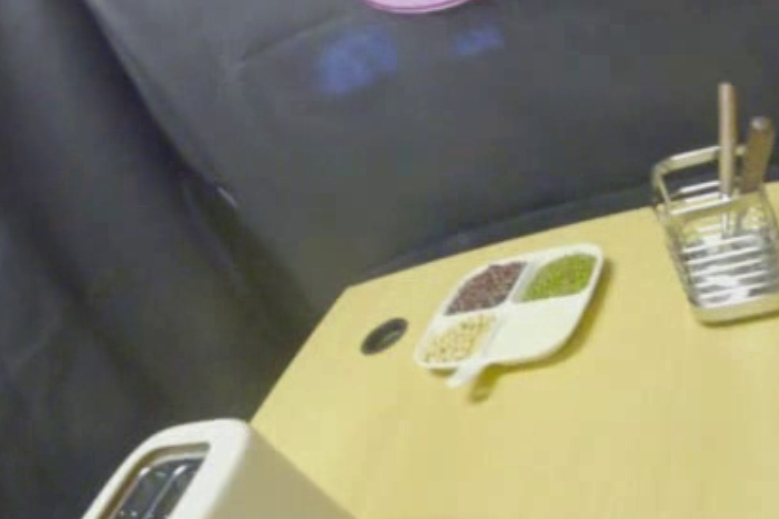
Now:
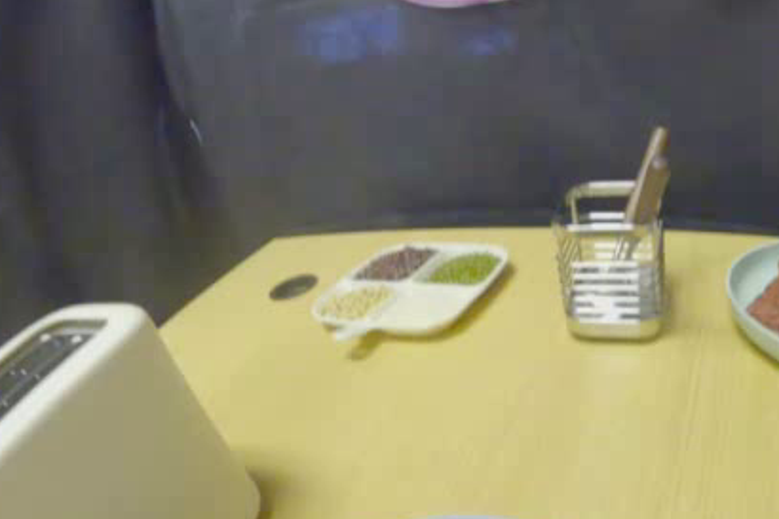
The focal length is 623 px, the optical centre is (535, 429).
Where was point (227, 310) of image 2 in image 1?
[322, 377]
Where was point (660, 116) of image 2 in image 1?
[712, 73]
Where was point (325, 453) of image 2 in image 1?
[479, 513]
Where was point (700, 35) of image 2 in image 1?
out of view
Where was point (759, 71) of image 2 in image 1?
out of view
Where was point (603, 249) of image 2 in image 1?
[710, 228]
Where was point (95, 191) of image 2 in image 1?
[145, 283]
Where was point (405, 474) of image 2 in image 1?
[576, 515]
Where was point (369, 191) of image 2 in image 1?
[428, 217]
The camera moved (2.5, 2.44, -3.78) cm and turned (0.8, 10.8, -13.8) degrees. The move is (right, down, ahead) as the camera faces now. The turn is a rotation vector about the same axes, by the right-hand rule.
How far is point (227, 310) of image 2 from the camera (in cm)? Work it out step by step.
In image 1: (322, 377)
Lens distortion: too large to triangulate
Depth by eye ≈ 60.8 cm
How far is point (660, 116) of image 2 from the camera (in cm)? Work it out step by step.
In image 1: (712, 73)
Lens distortion: too large to triangulate
Depth by eye ≈ 60.5 cm
